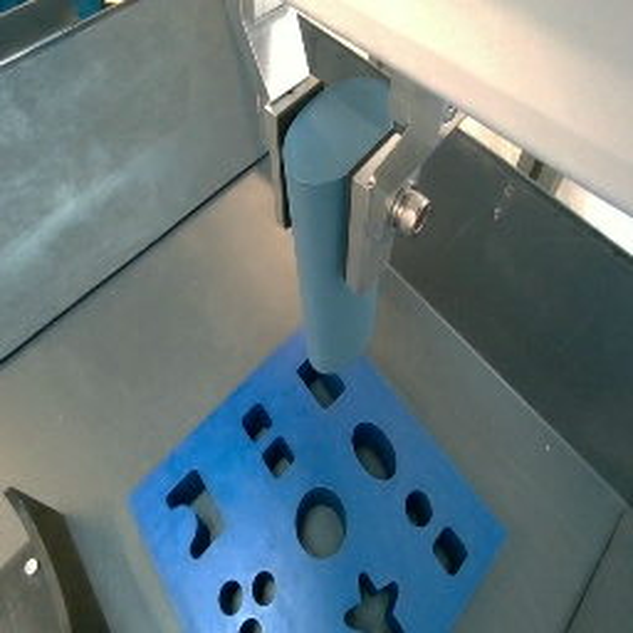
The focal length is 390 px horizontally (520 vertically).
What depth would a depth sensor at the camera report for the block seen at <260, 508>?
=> 32.2 centimetres.
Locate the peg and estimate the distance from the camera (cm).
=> <335, 260>, 13.8 centimetres
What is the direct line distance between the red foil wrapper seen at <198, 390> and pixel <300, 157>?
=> Not in frame.
